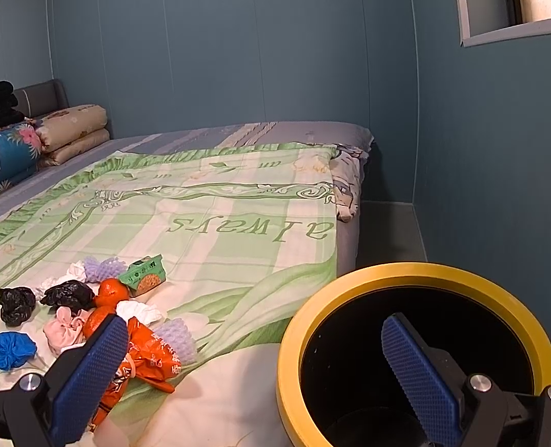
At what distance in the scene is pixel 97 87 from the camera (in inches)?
77.34

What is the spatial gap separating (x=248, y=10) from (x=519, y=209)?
1690 mm

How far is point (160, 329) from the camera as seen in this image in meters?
0.317

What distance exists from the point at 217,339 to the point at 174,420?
4.84 inches

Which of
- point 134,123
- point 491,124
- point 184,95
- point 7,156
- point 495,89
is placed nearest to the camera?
point 495,89

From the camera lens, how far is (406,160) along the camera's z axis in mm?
1660

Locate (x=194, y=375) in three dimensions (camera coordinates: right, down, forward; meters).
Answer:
(-0.087, 0.167, 0.309)

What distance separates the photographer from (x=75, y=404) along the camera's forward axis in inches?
2.57

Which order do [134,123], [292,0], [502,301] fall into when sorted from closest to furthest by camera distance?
[502,301], [292,0], [134,123]

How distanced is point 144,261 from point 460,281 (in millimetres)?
432

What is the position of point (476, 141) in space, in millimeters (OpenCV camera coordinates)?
(532, -216, 688)

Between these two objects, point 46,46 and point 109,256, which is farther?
point 46,46

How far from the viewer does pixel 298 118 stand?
1.730m

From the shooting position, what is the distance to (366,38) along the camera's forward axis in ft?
4.639

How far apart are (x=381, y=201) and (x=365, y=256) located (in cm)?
60.1

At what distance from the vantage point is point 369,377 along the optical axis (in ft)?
1.085

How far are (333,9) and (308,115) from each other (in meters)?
0.639

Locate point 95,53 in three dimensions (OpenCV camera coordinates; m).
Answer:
(-1.336, -1.298, 1.840)

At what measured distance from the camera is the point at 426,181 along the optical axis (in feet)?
4.485

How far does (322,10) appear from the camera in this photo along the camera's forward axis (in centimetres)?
140.2

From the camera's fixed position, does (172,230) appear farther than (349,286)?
Yes

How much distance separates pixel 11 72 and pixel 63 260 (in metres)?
2.286
